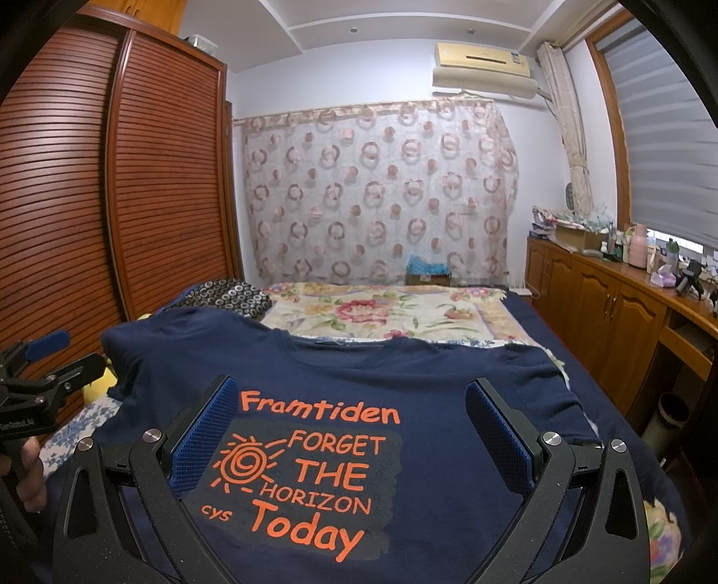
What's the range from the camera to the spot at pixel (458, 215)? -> roughly 1945 millimeters
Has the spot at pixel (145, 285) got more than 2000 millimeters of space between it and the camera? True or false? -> false
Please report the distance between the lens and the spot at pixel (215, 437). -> roughly 84 millimeters
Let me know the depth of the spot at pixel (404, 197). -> roughly 1988 millimeters
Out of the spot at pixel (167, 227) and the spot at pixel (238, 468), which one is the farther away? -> the spot at pixel (167, 227)
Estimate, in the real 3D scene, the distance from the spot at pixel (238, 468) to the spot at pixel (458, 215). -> roughly 2119 millimeters
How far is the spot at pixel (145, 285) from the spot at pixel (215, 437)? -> roughly 993 millimeters
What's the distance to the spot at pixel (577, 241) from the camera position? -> roughly 1225 millimeters
